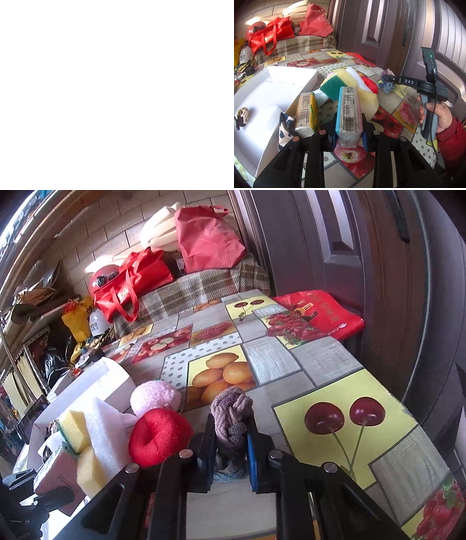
How far into the scene is the blue-edged tissue pack near (348, 109), counting from the camera? Answer: around 9.4 cm
Is the distance from the camera to the dark wooden door near (379, 29) greater than the distance to pixel (419, 116)? (Y/N) Answer: Y
Depth reading at the white foam box near (277, 89)? Answer: around 20.7 cm
depth check: the red plush near (371, 85) vs the cow-print pouch near (285, 130), which is farther Answer: the red plush
